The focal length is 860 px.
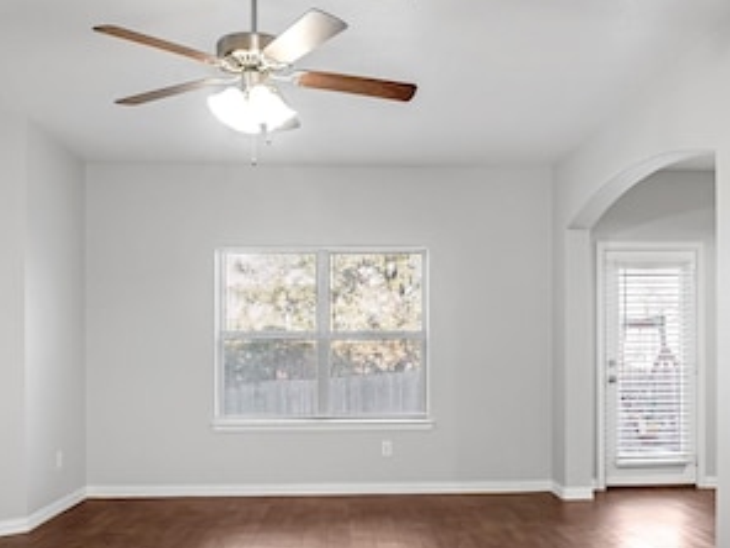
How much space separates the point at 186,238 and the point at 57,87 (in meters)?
2.19

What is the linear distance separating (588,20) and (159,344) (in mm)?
4397

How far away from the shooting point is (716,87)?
13.6ft

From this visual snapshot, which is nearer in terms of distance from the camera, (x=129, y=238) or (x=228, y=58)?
(x=228, y=58)

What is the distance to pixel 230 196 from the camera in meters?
7.24

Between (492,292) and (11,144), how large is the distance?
3.81 m

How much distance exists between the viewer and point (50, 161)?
6.30 m

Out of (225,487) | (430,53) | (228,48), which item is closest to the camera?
(228,48)

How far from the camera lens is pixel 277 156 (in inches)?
273

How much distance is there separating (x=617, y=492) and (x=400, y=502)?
185cm

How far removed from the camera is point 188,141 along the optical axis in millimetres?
6448

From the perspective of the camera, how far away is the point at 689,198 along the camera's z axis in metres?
7.44

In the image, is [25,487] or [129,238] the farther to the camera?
[129,238]

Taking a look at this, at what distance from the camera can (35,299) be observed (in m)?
5.91

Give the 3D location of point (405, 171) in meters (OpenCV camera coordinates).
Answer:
(0.35, -0.84, 7.33)

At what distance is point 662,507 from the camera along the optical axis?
637 centimetres

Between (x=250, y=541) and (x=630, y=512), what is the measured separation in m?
2.80

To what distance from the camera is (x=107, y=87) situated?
518 centimetres

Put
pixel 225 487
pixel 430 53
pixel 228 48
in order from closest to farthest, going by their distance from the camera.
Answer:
pixel 228 48 → pixel 430 53 → pixel 225 487

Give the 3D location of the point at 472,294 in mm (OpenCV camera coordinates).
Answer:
(903, 185, 7237)

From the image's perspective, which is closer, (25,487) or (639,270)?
(25,487)

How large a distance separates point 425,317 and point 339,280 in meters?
0.79

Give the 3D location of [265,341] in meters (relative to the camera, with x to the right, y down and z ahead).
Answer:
(-0.83, 0.58, 7.23)
